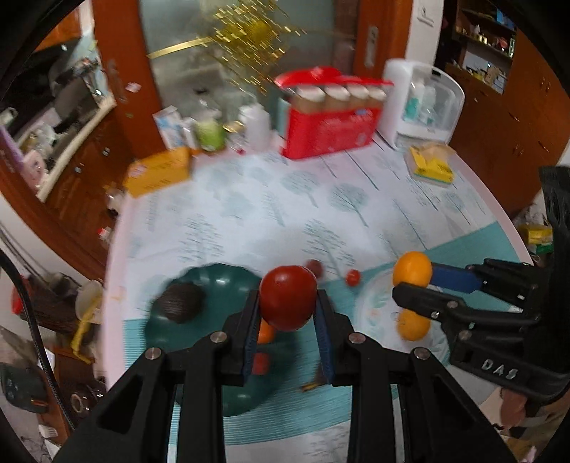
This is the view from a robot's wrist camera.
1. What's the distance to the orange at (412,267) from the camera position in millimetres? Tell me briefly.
Maybe 151 mm.
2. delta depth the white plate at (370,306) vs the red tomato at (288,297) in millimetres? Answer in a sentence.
It's 223 mm farther away.
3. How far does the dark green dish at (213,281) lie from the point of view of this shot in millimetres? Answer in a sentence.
The depth is 337 mm.
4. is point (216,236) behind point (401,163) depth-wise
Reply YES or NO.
NO.
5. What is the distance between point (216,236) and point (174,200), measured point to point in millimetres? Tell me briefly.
Somewhere around 165 mm.
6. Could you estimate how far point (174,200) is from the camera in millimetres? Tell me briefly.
Somewhere near 458 mm.
